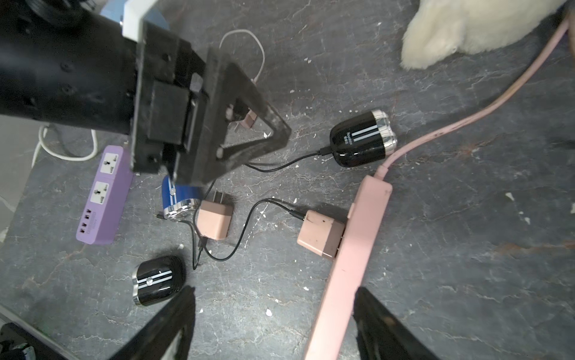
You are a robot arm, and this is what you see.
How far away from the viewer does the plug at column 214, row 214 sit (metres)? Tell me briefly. Roughly 0.273 meters.
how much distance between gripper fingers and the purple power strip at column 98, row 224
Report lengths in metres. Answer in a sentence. The gap is 0.371 meters.
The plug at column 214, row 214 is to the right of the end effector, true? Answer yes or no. no
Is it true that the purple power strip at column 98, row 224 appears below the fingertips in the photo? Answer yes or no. No.
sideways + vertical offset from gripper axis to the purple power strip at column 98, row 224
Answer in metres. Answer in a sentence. Go 0.291 meters left and 0.118 meters down.
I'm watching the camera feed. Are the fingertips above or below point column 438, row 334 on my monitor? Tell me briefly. The fingertips appear above point column 438, row 334 in the shot.
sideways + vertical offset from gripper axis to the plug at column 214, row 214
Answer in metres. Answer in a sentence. Move 0.087 meters left and 0.072 meters down.
